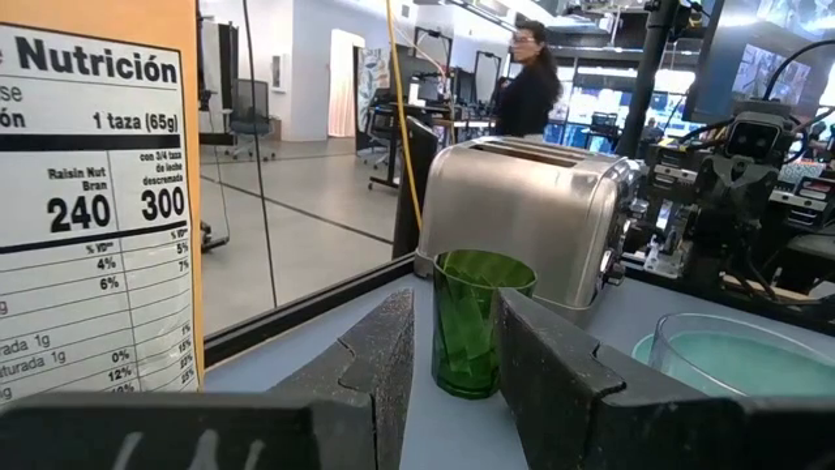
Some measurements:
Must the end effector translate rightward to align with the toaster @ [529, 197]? yes
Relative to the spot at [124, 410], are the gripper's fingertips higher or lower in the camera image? higher
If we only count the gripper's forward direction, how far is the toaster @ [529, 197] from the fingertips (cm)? ~38.5 centimeters
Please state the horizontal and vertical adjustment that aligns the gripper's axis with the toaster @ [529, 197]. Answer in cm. right: 11.5 centimeters, down: 6.7 centimeters
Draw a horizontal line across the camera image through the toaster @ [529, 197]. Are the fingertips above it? no
